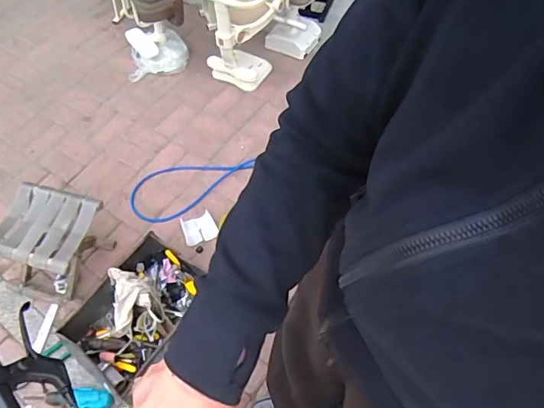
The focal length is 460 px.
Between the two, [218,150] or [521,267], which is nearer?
[521,267]

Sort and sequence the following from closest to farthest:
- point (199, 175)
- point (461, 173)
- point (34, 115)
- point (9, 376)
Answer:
point (461, 173)
point (9, 376)
point (199, 175)
point (34, 115)

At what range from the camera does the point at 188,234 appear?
153.2cm

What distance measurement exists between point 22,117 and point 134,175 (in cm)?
62.2

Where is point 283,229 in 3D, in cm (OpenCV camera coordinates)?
(0.7, 1.9, 37.5)

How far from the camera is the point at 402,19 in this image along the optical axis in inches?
10.29

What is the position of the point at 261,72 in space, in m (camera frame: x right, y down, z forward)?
(-0.053, -0.553, 1.903)

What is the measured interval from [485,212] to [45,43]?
2.280m

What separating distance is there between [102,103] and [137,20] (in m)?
0.385

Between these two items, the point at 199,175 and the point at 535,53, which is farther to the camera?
the point at 199,175

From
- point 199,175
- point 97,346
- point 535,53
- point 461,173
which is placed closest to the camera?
point 535,53

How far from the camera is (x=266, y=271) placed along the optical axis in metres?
0.371

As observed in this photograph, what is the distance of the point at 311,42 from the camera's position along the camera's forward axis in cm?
200.2

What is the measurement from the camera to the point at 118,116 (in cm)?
186.5

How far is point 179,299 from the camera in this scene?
4.563ft

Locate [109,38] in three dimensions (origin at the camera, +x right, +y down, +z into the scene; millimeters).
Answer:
(-766, -774, 2007)

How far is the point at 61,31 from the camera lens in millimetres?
2001

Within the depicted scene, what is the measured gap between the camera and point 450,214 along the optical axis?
0.754 ft

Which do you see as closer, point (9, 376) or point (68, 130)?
point (9, 376)

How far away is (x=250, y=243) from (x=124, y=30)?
78.30 inches

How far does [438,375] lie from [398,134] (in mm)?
132

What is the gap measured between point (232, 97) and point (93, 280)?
96.5 cm

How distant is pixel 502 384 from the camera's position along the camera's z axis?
0.743 ft
